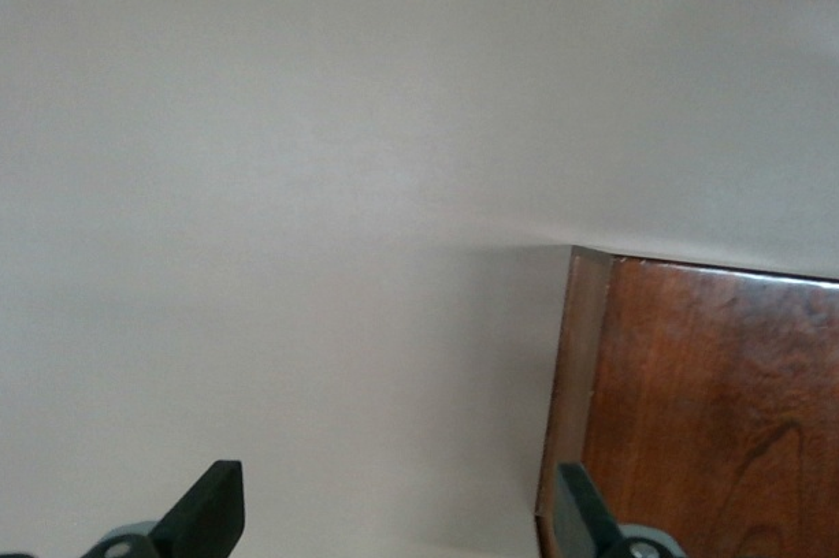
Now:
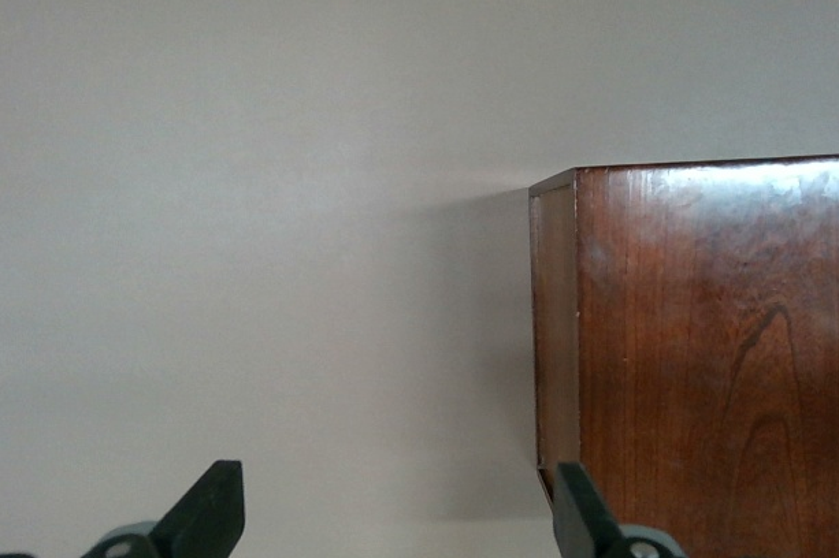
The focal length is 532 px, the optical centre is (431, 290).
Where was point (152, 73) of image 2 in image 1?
[236, 82]
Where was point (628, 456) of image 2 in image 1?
hidden
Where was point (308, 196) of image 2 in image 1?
[360, 218]
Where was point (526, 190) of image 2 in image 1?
[569, 247]
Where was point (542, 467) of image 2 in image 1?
[539, 514]
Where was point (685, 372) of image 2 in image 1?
[687, 467]
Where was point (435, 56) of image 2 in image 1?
[503, 105]
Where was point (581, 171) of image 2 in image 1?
[617, 259]
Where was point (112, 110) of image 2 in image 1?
[196, 110]
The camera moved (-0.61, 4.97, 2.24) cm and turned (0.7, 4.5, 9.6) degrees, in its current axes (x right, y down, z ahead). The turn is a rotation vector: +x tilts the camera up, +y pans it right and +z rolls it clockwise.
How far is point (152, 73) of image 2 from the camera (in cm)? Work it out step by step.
Match in image 1: (236, 82)
Lens distortion: small
Corrected for the turn = (236, 82) rotated by (-0.7, -4.5, -9.6) degrees = (155, 122)
Disparity in y = 122 − 73 = 49 px
Pixels from centre = 122 − 290 = -168 px
Depth = (focal length × move down − pixels from centre × move ahead) / disparity = (532 × 4.97 − (-168) × 2.24) / 49 = (2644.04 − (-376.32)) / 49 = 3020.36 / 49 = 61.6 cm
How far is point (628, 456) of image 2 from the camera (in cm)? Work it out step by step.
Match in image 1: hidden, so can't triangulate
Depth ≈ 42.8 cm
